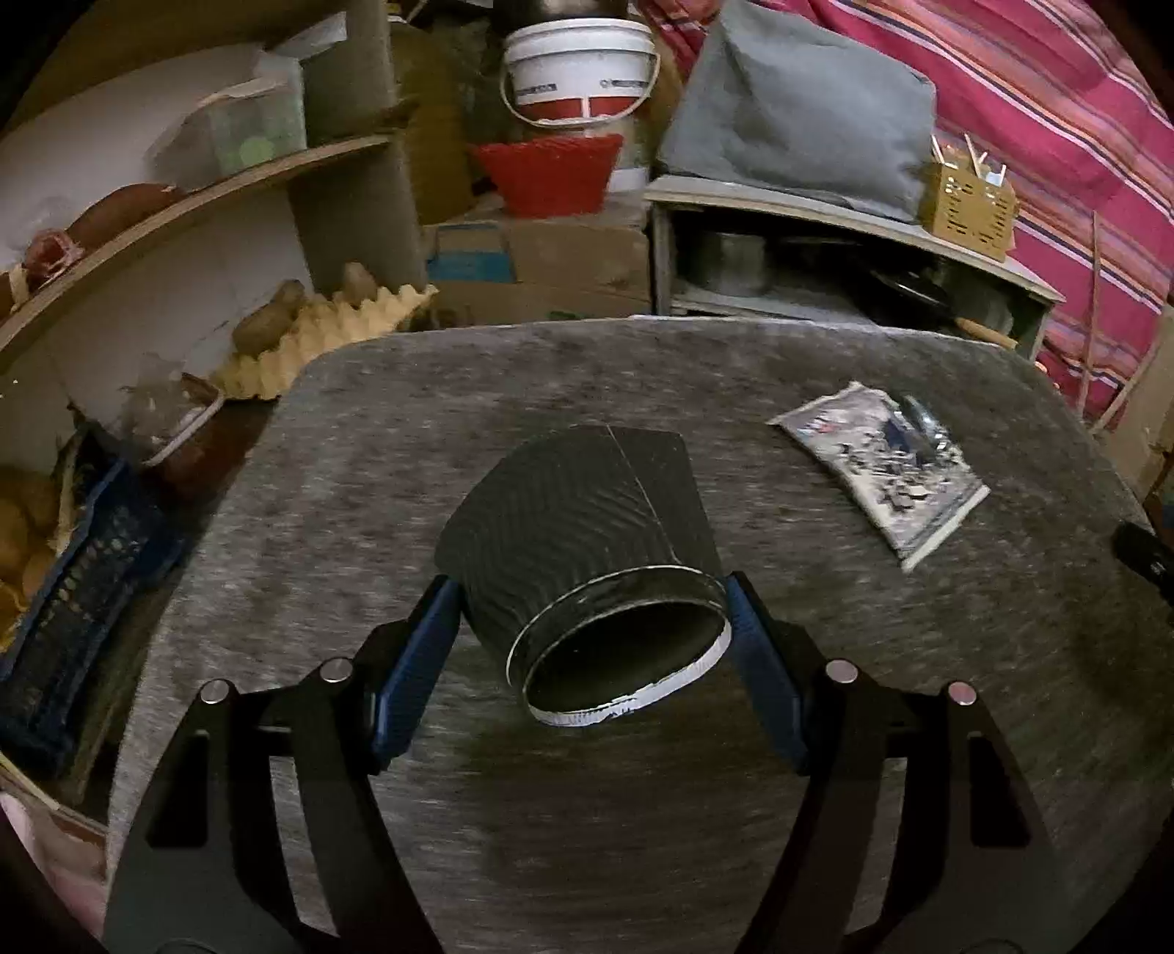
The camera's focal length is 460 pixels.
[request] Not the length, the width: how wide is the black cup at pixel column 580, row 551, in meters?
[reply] Around 0.064 meters, I'd say.
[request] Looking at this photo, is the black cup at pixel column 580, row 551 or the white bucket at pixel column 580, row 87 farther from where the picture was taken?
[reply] The farther one is the white bucket.
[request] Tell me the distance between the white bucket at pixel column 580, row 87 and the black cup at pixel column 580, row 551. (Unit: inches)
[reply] Looks like 33.8 inches.
